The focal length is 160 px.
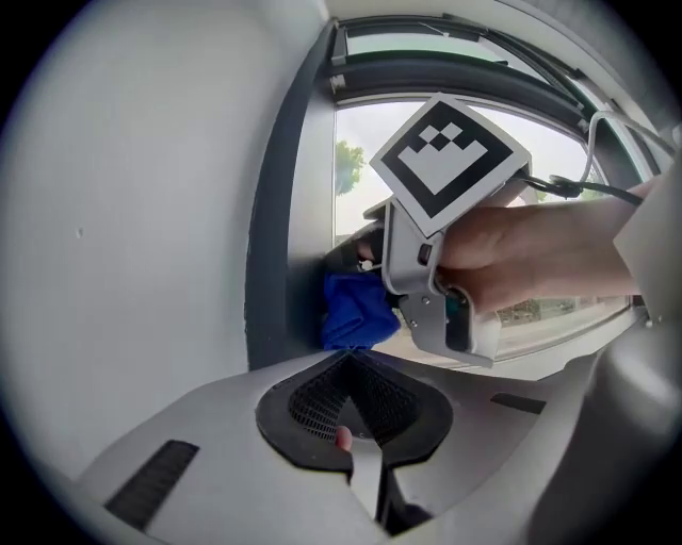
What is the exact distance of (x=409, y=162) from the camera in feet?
0.300

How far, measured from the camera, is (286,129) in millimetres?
151

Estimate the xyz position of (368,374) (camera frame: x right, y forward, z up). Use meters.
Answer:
(0.010, 0.065, -0.047)

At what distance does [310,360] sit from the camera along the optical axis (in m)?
0.070

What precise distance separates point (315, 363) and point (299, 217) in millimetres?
125

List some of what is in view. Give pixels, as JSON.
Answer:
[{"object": "cloth", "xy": [355, 312]}]

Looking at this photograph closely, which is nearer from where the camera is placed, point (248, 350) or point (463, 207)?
point (463, 207)

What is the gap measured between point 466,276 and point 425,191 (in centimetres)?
7.5

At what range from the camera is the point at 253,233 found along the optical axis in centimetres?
14.0

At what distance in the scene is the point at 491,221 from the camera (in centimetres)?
9.0

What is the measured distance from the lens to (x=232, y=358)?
4.52 inches

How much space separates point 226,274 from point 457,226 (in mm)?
185

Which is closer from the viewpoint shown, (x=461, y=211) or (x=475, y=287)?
(x=461, y=211)

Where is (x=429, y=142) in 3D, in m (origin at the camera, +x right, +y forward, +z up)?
(0.055, 0.081, 0.083)

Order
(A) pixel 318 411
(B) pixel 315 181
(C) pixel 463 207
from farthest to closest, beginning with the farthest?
(B) pixel 315 181, (C) pixel 463 207, (A) pixel 318 411

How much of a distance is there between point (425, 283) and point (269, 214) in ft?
0.472

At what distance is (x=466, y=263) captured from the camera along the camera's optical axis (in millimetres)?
106

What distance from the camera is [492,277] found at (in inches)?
4.03
